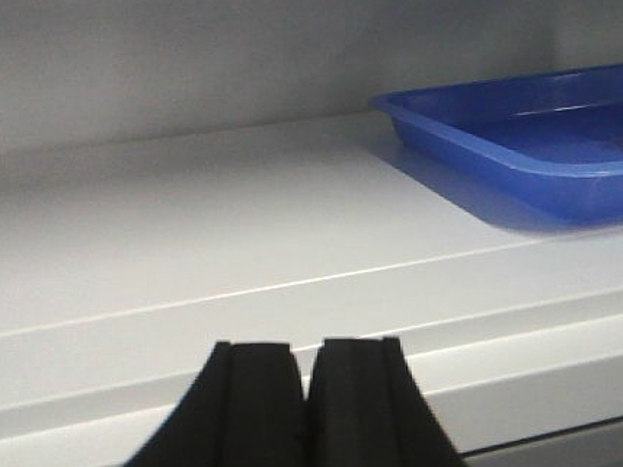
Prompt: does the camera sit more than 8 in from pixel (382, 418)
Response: no

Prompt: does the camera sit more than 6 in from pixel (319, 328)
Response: yes

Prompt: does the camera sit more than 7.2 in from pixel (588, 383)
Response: yes

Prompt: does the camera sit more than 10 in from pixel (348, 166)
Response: yes

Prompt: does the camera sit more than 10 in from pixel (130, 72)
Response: yes

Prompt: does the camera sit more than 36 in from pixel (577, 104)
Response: no

